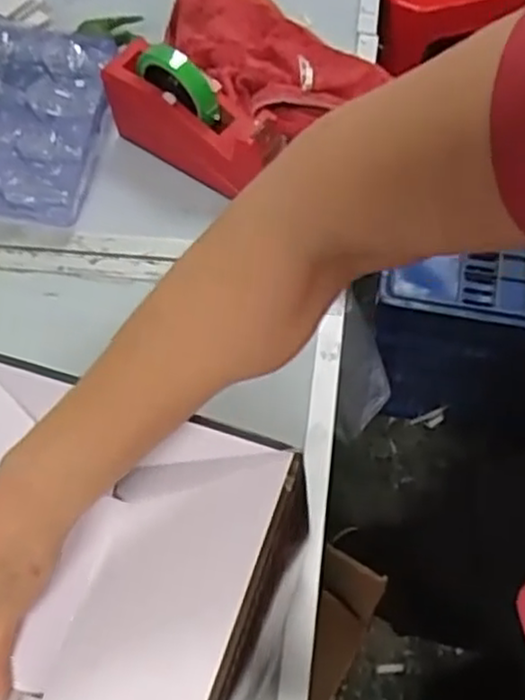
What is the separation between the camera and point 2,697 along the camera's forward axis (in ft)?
1.338

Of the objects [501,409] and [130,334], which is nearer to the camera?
[130,334]

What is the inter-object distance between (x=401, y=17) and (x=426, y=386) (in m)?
0.623

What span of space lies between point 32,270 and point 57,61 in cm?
23.4

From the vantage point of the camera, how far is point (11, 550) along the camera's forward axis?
0.376 m

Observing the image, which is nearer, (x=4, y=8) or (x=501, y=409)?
(x=4, y=8)

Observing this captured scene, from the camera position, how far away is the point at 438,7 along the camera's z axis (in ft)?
3.813

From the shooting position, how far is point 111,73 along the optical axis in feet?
2.480

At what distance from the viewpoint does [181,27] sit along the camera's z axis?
85.2 cm

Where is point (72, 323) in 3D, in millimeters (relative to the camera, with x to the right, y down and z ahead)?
(-193, -28, 763)

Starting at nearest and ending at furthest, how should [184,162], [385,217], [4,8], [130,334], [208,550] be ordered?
[385,217]
[130,334]
[208,550]
[184,162]
[4,8]

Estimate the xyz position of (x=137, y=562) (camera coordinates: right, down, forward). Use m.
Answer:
(-0.075, 0.131, 0.453)

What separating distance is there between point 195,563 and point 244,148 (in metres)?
0.420

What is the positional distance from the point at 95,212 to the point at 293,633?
473mm

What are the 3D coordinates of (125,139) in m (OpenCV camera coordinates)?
(-0.152, -0.238, 0.826)

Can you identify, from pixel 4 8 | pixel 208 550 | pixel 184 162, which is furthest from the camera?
pixel 4 8

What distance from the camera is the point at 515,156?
0.750 feet

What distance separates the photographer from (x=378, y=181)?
0.262 m

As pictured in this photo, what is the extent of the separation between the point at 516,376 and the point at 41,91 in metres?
0.831

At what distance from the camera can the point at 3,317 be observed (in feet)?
2.477

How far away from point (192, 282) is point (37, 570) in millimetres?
176

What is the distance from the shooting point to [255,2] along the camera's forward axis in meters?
0.859
